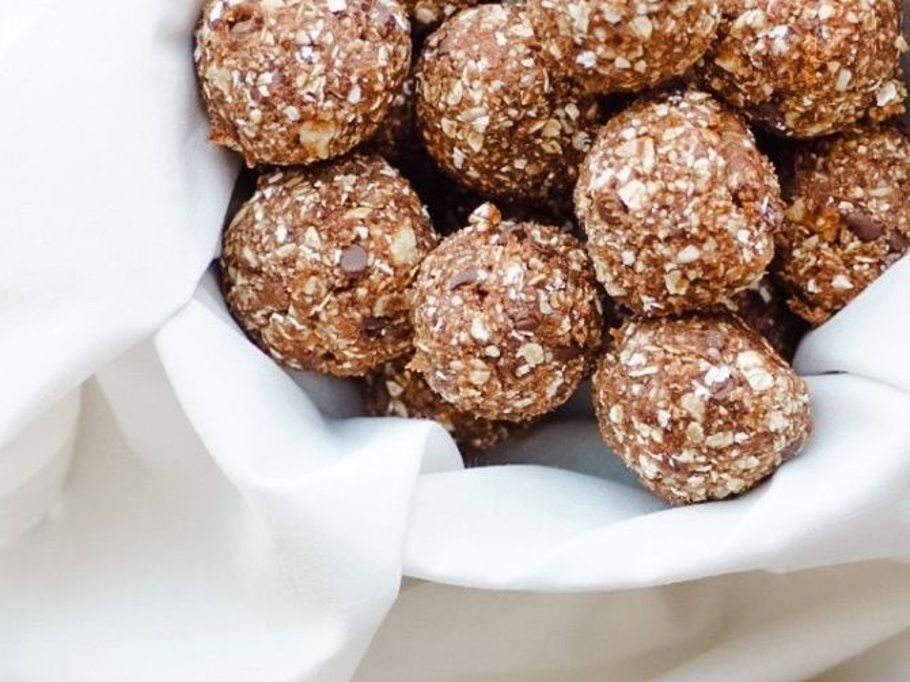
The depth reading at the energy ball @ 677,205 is 16 inches.
